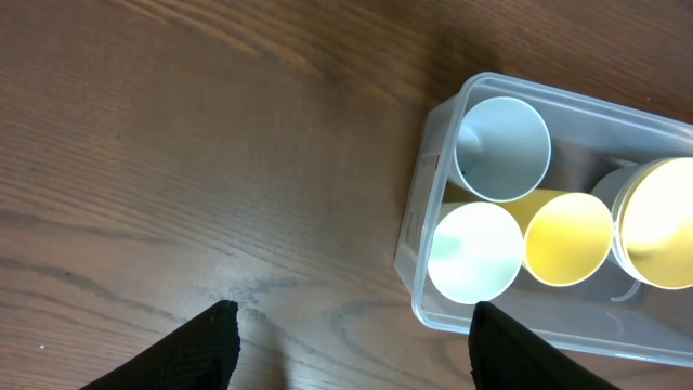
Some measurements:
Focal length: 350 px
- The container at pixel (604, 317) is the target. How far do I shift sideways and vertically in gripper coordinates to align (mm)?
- 274 mm to the right; 212 mm down
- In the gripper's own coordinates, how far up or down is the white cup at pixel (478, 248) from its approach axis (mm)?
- 81 mm down
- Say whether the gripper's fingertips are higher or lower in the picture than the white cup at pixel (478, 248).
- lower
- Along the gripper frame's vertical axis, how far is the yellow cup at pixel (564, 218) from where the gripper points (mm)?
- 68 mm down
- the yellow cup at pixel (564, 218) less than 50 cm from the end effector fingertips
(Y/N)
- Y
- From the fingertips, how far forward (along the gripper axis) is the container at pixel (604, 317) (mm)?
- 209 mm
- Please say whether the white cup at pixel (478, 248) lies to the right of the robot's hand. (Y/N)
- Y
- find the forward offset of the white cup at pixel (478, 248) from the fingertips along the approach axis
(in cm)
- 15.1 cm
